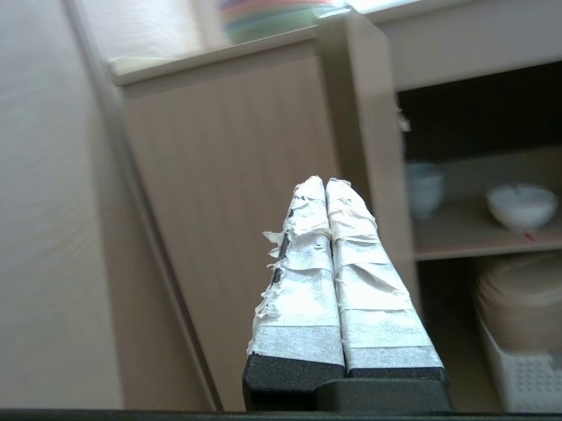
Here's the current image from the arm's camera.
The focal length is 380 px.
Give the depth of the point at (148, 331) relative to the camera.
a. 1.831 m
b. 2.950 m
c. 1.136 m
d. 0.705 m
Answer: d.
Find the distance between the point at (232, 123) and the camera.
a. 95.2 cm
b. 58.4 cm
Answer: b.
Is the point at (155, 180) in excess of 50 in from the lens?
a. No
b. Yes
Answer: a.
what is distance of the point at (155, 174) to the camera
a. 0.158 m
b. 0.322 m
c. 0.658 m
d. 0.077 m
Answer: c.
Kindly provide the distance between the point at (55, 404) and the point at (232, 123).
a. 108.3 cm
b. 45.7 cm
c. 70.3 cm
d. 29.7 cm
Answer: b.
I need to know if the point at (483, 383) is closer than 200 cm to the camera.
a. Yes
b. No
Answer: a.
